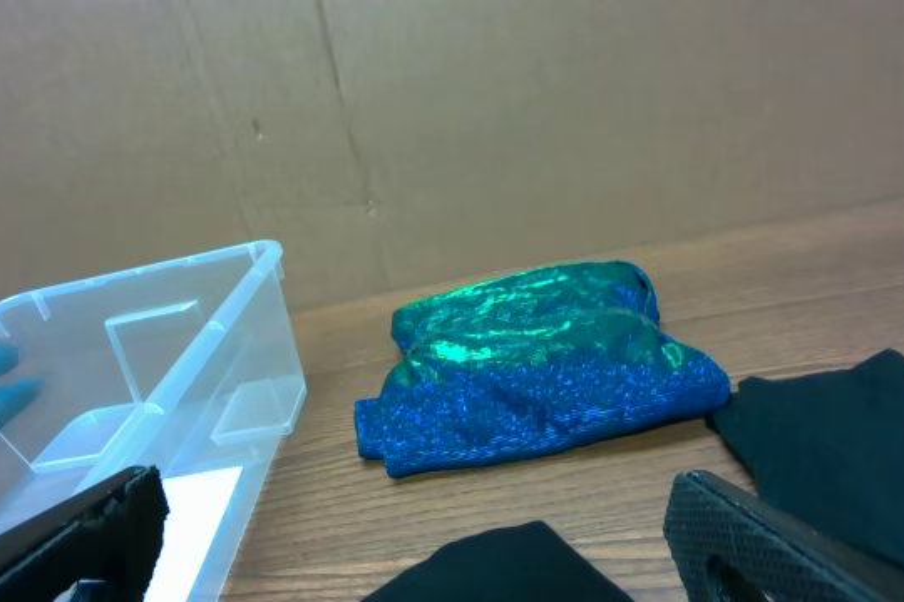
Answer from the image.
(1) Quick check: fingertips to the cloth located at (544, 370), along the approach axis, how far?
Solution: Approximately 9.7 in.
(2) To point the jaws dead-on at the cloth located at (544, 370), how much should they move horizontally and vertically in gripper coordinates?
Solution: Shift 3.4 in right and 5.0 in down.
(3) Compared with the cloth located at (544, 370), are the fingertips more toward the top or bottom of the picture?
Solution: The fingertips are closer to the bottom edge than the cloth located at (544, 370).
